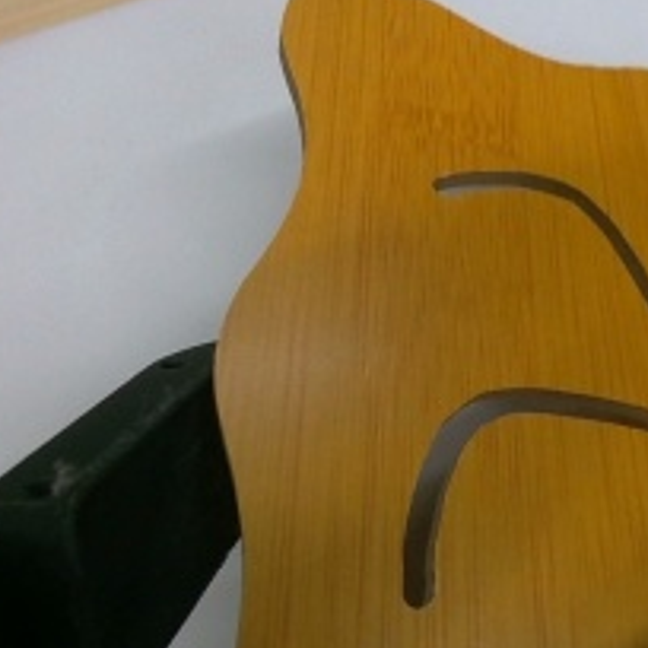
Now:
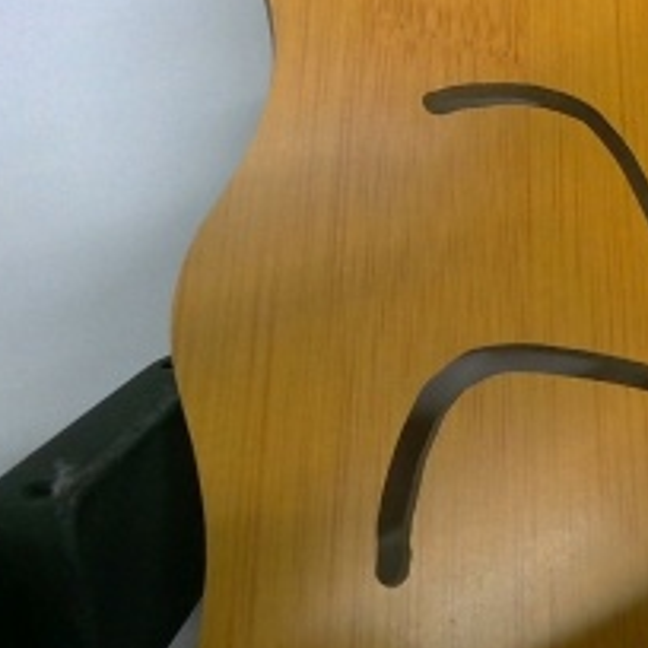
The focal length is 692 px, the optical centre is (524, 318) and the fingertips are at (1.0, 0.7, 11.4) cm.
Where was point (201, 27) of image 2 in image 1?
[236, 166]
